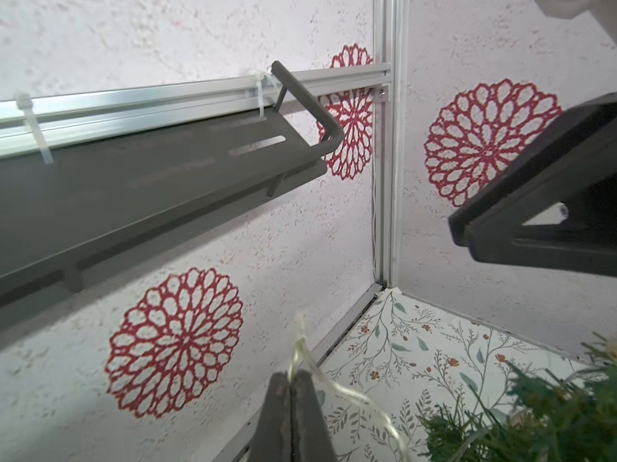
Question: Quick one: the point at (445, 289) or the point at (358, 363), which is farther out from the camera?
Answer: point at (445, 289)

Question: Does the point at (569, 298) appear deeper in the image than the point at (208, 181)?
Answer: Yes.

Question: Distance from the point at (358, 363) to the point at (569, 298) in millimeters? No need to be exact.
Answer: 368

